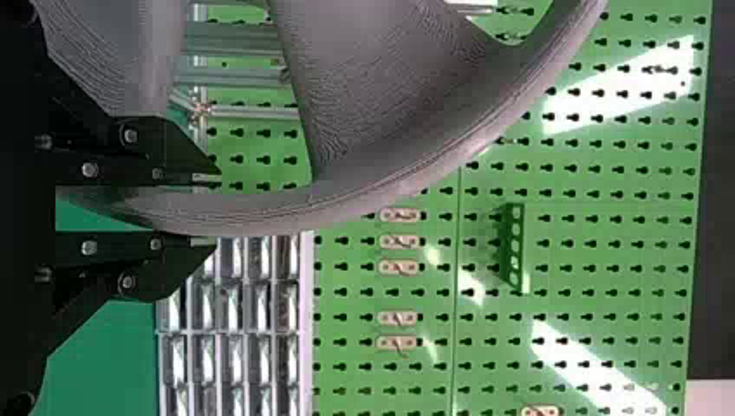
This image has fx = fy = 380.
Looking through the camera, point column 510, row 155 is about 719 millimeters away.
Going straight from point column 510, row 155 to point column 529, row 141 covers 48 millimeters.
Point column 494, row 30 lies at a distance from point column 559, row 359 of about 659 millimeters.
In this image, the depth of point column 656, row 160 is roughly 736 millimeters.
